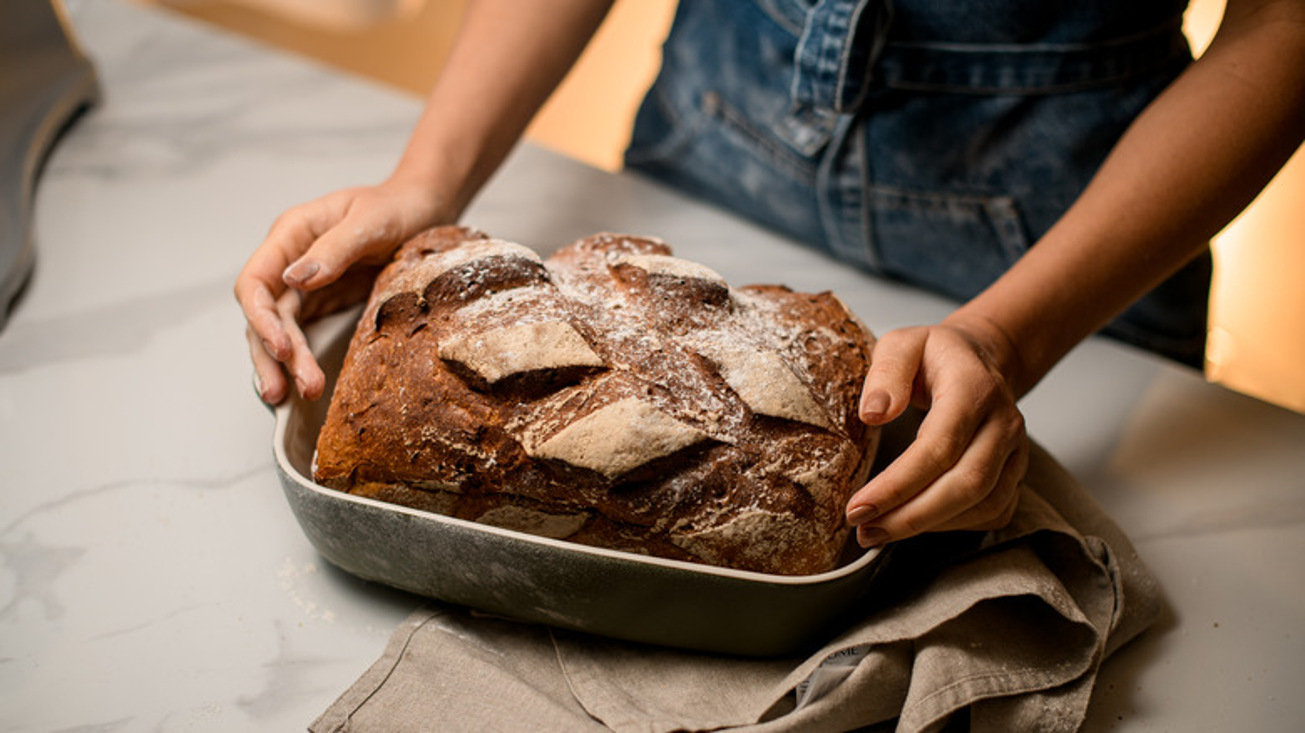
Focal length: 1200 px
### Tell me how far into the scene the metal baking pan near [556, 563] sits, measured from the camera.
about 21.9 inches

